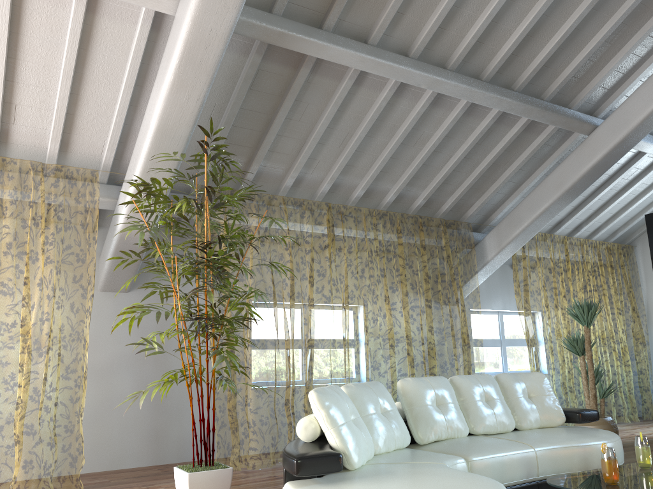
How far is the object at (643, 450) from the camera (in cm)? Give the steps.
Edges: (640, 432), (645, 468)
Real size ~ 19.7 cm
Size in the image = sqrt((645 - 640)**2 + (468 - 432)**2) = 36 px
Focal length ~ 570 px
Depth = focal length * real size / size in the image = 570 * 19.7 / 36 = 311.9 cm
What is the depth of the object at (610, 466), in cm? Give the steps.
Edges: (605, 443), (611, 484)
Real size ~ 20.1 cm
Size in the image = sqrt((611 - 605)**2 + (484 - 443)**2) = 41 px
Depth = focal length * real size / size in the image = 570 * 20.1 / 41 = 279.4 cm
